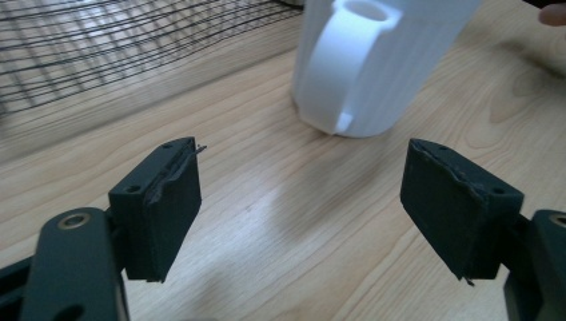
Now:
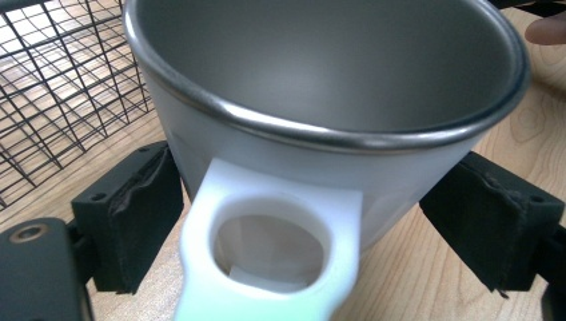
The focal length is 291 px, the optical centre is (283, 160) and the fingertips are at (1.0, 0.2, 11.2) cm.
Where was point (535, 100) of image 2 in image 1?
[539, 76]
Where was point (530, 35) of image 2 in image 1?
[543, 20]
